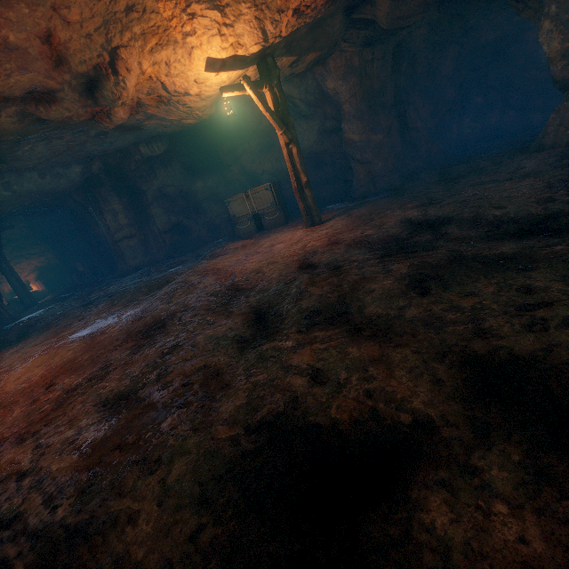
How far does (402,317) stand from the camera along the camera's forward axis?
2.68 metres

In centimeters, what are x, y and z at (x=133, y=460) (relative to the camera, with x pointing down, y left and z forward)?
(128, 109, 206)

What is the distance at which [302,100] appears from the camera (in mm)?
11688

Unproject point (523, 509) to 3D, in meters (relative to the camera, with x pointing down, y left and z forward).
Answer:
(0.91, -0.97, 1.15)

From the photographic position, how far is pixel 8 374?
16.3 ft

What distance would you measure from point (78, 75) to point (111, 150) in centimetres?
657

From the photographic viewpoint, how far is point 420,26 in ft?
32.9

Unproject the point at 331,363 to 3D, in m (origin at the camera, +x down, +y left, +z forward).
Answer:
(0.68, -0.40, 2.45)

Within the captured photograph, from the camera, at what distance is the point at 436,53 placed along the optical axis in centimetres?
1120

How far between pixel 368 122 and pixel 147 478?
12114 millimetres

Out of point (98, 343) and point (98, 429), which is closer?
point (98, 429)

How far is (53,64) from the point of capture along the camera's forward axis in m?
5.75

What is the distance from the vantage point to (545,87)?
12.7 metres

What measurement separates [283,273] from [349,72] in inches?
345

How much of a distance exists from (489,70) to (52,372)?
19.7 meters

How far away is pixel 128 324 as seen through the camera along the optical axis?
5.37m

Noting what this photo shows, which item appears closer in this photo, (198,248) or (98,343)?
(98,343)

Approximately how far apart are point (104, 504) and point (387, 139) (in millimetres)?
12683

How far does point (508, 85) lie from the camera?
44.1 ft

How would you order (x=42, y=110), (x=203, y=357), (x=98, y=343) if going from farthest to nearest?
(x=42, y=110), (x=98, y=343), (x=203, y=357)

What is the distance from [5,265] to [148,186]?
838 cm

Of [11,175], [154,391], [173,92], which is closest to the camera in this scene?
[154,391]

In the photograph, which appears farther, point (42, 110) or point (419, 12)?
point (419, 12)
